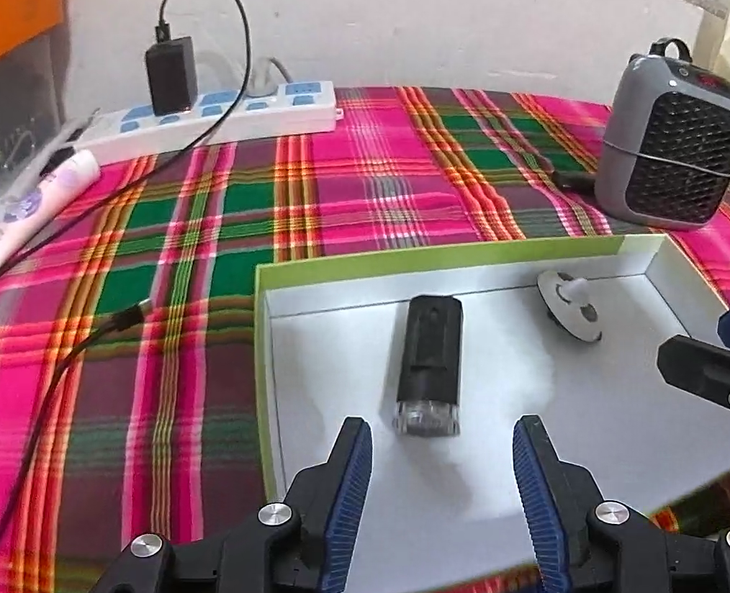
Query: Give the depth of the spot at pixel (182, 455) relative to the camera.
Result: 170 mm.
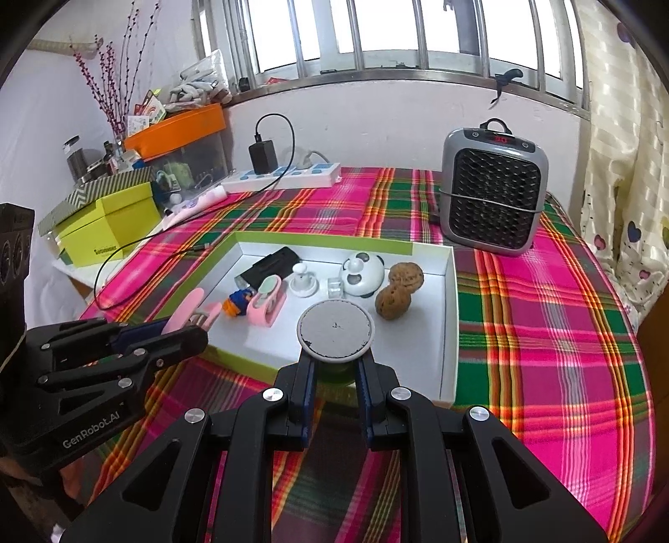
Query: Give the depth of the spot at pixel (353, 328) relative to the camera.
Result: 108 mm.
